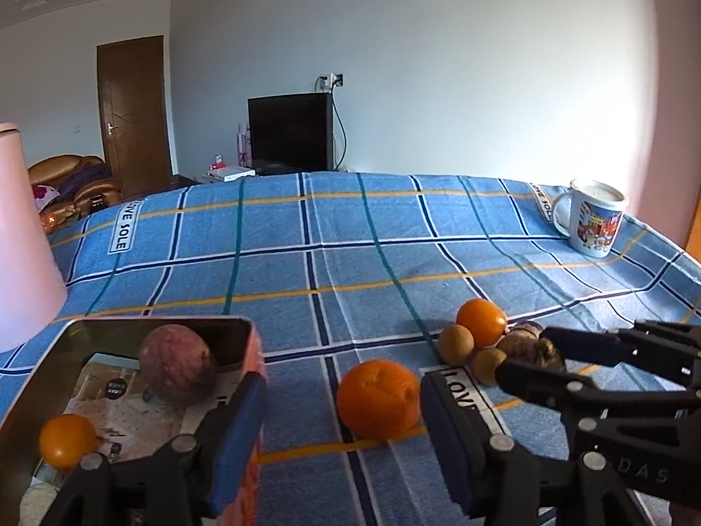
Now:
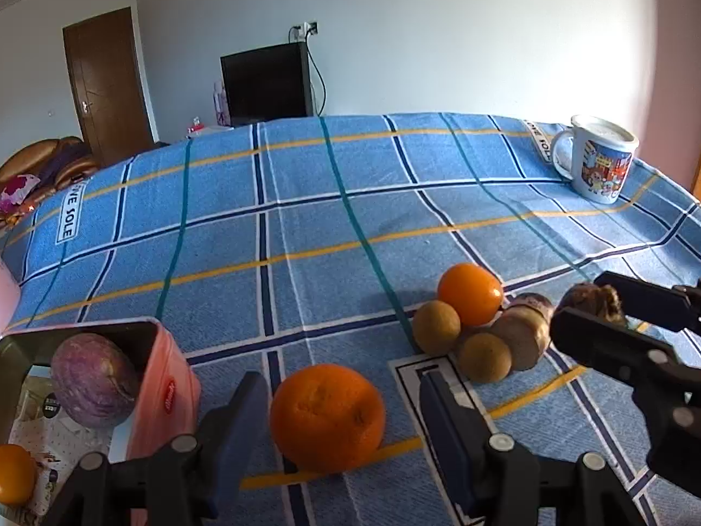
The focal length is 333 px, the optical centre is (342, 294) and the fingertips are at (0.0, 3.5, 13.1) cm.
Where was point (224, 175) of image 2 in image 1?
[275, 215]
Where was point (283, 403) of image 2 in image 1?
[351, 383]
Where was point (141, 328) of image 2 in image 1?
[231, 325]
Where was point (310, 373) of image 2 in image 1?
[371, 364]
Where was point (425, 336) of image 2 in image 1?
[447, 351]
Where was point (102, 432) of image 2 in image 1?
[174, 412]
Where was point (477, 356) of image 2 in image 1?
[487, 364]
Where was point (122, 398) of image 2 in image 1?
[208, 379]
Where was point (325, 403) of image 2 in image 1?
[385, 381]
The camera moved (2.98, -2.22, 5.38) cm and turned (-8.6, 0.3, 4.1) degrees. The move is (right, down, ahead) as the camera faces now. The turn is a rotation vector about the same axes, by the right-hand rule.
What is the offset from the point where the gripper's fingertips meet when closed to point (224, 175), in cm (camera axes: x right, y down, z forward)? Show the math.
Match in image 1: (275, 215)
Lens distortion: too large to triangulate
Depth by eye: about 31.0 cm
Right of the camera: about -12.0 cm
Down from the camera: about -12.2 cm
Offset = (right, down, depth) - fingertips = (-12.0, -12.2, 31.0) - (0.0, 3.5, 13.1) = (-12.0, -15.7, 17.9) cm
If I closed now, would that point be between the fingertips? no
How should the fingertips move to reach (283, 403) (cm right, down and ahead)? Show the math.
Match in image 1: (351, 383)
Lens distortion: small
With the camera's turn undone = (351, 383) rotated by (8.6, -0.3, -4.1) degrees = (353, 330)
Shift in y = 330 - 403 = -73 px
Pixels from centre = 330 - 294 = 36 px
Depth = (focal length * move down - pixels from centre * move ahead) / shift = (333 * (-2.22) - 36 * 5.38) / (-73) = (-739.26 - 193.68) / (-73) = -932.94 / (-73) = 12.8 cm
Right of the camera: about -2.4 cm
Down from the camera: about 4.4 cm
Offset = (right, down, depth) - fingertips = (-2.4, 4.4, 12.8) - (0.0, 3.5, 13.1) = (-2.4, 0.9, -0.3) cm
If I closed now, would that point be between the fingertips? maybe
